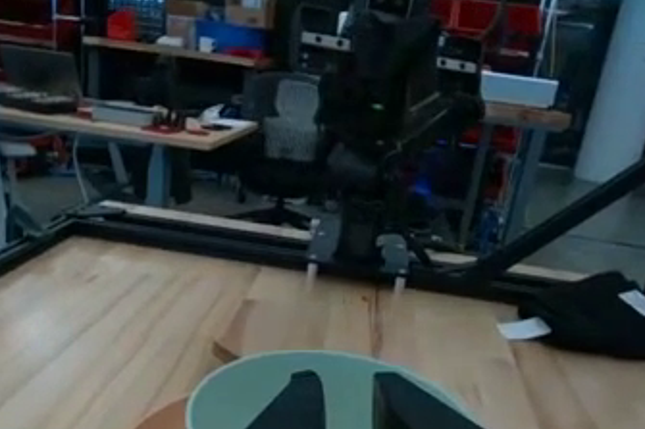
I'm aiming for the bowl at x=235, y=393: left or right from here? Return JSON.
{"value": "left"}
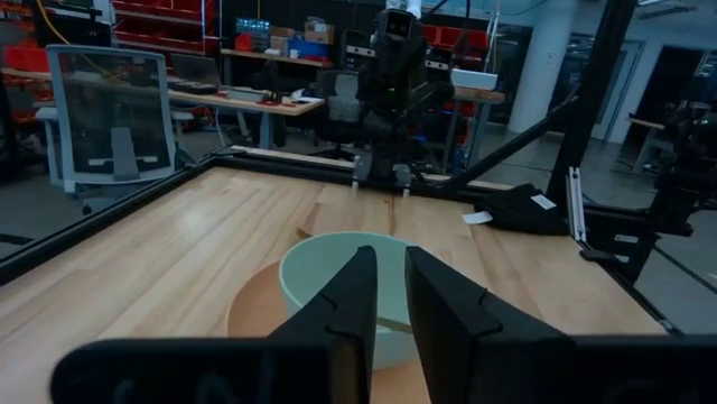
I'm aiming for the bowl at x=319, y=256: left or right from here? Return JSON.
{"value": "left"}
